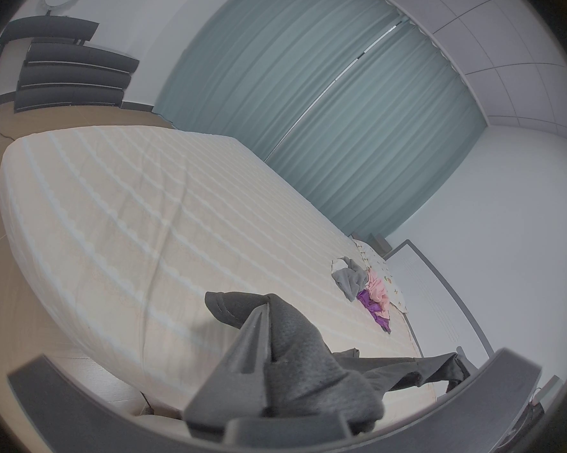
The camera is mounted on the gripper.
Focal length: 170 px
### How far off is the spot at <333, 120> from whoever took this picture? A rough figure will do.
About 143 centimeters from the camera.

### How far off is the spot at <302, 104> from whoever took this picture? A rough figure will do.
About 139 centimeters from the camera.

### How far off is the spot at <303, 162> from whoever took this picture? A rough figure will do.
About 164 centimeters from the camera.

